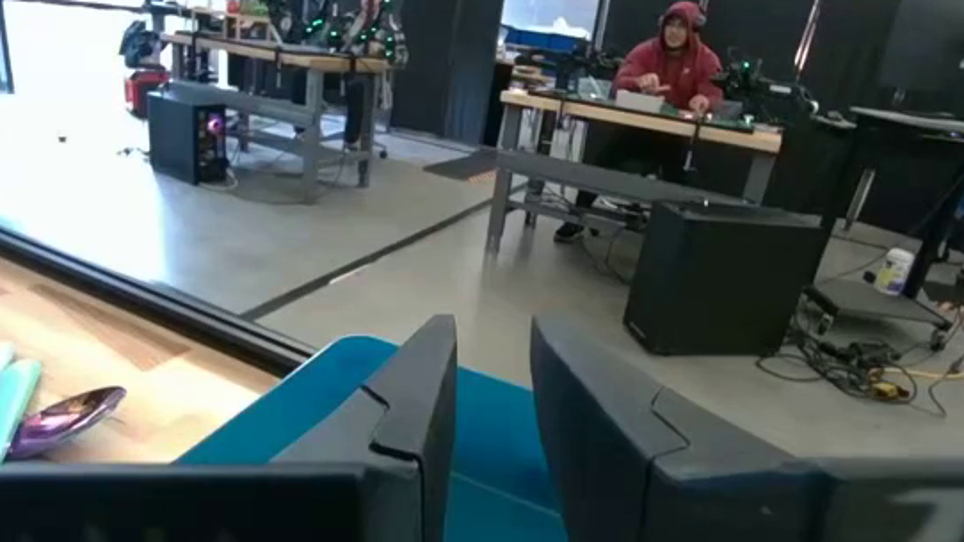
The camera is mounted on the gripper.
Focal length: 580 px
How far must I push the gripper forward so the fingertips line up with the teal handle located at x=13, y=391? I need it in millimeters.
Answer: 186 millimeters
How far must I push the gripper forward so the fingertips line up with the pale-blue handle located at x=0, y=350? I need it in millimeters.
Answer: 228 millimeters
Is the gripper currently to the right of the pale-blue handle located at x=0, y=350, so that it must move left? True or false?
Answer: true
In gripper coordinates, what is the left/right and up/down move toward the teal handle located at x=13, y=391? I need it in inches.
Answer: left: 10.4 inches, then down: 5.4 inches
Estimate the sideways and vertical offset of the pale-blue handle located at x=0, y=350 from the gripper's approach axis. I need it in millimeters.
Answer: left: 303 millimeters, then down: 137 millimeters
